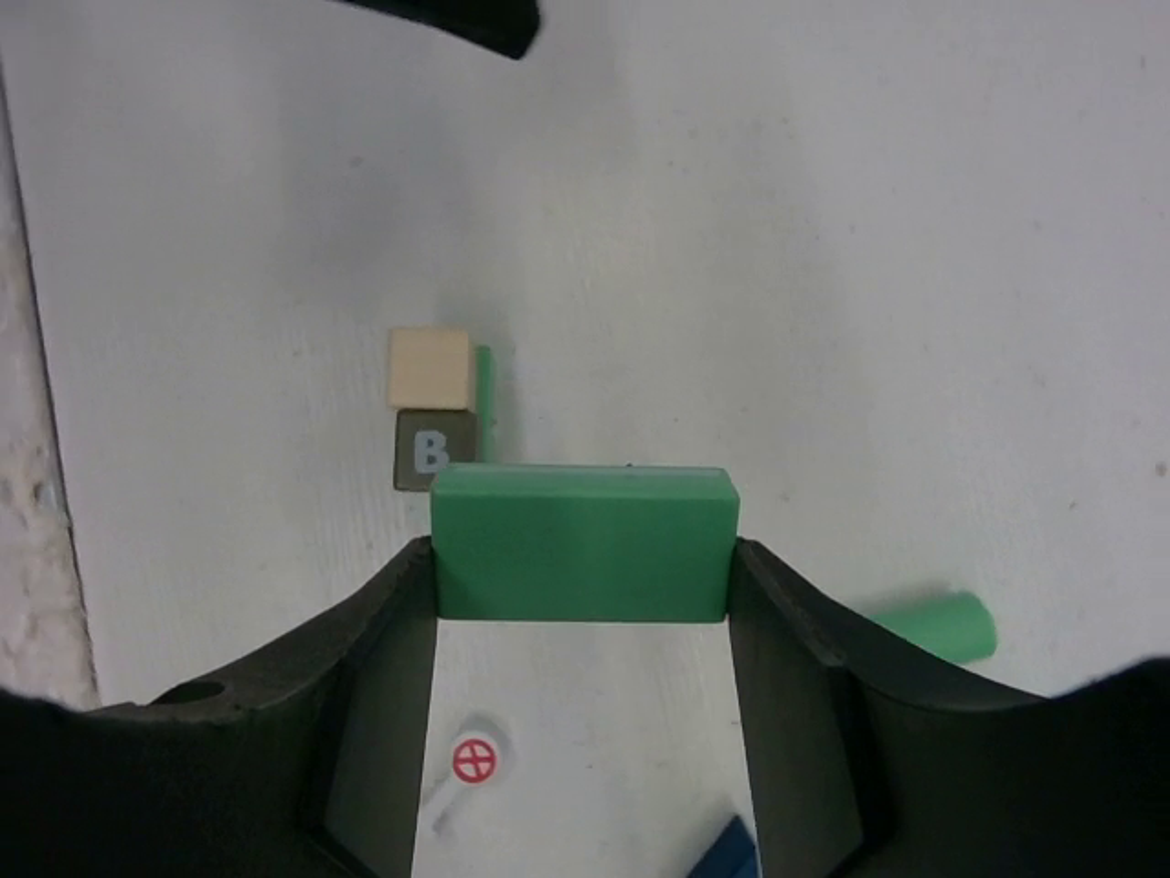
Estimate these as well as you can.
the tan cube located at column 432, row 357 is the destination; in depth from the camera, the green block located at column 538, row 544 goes farther
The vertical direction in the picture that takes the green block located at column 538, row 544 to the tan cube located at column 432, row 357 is up.
